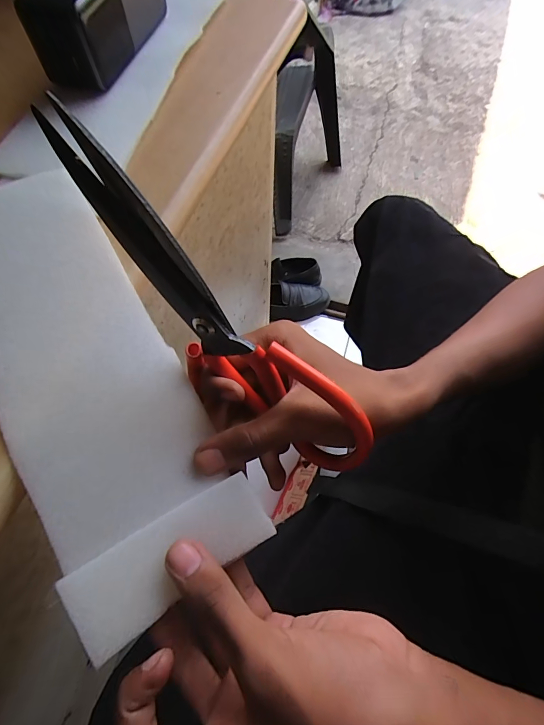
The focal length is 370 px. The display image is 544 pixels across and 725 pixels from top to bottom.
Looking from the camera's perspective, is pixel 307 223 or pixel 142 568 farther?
pixel 307 223

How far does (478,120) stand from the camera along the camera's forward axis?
1.671 m

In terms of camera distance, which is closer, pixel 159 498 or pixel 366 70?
pixel 159 498

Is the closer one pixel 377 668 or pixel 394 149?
pixel 377 668

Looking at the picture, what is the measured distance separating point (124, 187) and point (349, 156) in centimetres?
157.4

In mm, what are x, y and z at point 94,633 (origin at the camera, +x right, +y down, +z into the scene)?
(-78, 119, 164)

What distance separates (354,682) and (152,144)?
1.116 ft

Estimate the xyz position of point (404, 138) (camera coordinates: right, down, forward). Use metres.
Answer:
(0.548, -0.926, 1.538)

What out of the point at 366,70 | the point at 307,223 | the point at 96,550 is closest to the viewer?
the point at 96,550

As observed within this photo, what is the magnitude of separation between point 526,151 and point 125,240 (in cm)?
201.5

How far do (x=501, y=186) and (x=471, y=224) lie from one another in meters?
0.263

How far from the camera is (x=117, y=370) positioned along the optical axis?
0.661 ft

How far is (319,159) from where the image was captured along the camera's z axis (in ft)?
4.934

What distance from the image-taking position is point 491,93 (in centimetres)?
180.0

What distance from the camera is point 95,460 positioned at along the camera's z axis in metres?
0.183

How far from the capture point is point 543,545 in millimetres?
267

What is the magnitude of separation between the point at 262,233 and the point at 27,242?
38.9 cm

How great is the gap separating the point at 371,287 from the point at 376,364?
0.398ft

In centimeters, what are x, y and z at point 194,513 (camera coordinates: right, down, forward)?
(-3.8, 7.4, 18.3)

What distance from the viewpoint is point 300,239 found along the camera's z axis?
123.9 cm

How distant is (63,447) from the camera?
181mm

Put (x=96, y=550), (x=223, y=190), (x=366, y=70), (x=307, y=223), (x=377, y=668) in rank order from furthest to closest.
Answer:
(x=366, y=70) > (x=307, y=223) > (x=223, y=190) > (x=96, y=550) > (x=377, y=668)

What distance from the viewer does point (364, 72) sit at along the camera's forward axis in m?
1.849
